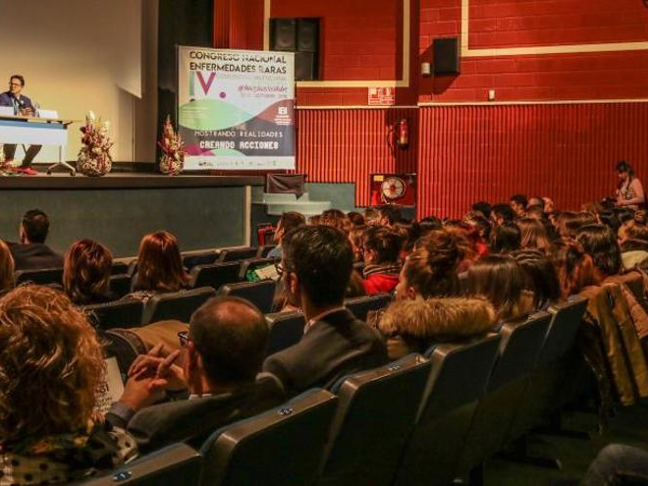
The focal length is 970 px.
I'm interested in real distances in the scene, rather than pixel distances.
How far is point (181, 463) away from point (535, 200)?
30.5ft

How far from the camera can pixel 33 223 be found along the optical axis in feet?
19.5

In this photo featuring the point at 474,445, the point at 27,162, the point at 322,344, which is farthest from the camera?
the point at 27,162

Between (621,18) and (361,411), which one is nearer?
(361,411)

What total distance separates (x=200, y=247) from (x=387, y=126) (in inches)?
185

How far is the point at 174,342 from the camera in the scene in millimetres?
2936

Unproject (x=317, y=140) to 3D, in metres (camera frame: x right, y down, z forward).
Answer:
(-0.10, -1.53, 14.55)

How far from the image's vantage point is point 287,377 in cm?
261

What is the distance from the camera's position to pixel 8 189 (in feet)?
27.7

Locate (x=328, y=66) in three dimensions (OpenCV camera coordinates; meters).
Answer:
(0.07, -2.63, 14.42)

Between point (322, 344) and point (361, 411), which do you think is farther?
point (322, 344)

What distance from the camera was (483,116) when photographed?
13403mm

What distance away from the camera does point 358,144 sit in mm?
14414

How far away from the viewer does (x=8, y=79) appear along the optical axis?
12.2m

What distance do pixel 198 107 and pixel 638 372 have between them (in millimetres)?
8744

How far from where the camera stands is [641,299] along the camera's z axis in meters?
4.66

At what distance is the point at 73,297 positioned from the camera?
394cm

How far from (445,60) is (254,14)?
10.1 ft

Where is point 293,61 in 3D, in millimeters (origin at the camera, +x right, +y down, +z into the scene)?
(-414, -2428, 12957)

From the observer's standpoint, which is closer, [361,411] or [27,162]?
[361,411]

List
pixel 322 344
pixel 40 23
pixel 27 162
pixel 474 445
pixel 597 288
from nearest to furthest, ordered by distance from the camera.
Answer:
pixel 322 344, pixel 474 445, pixel 597 288, pixel 27 162, pixel 40 23

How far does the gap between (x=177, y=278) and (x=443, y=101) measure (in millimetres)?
9757

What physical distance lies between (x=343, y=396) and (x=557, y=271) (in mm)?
2248
